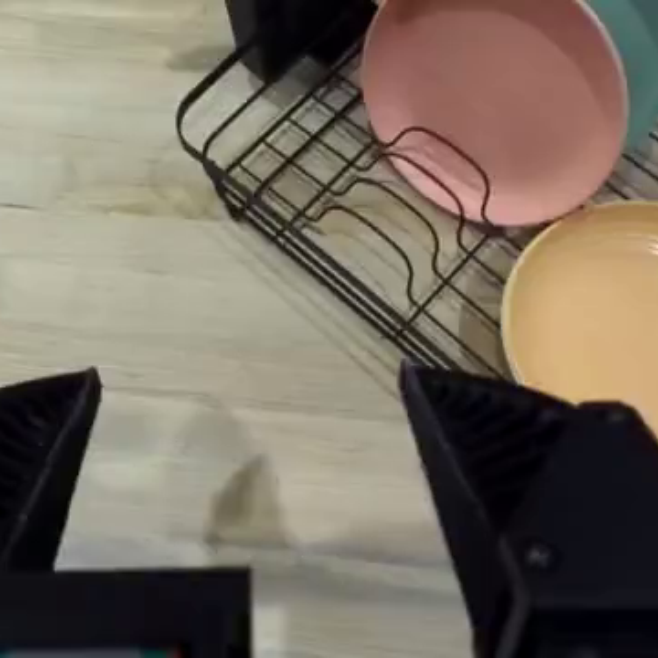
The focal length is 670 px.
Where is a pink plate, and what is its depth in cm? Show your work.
Location: (494, 72)
Opposite edges: (370, 112), (626, 112)
Span in pixels = 626 - 370 = 256 px
Physical span ≈ 16.6 cm
Depth = focal length · physical span / span in pixels = 670 · 16.6 / 256 = 43.4 cm
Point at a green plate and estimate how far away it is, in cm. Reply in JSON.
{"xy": [647, 37], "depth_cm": 37.4}
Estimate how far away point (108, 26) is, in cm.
56.3
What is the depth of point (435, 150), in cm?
46.8
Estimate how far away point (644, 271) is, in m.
0.437
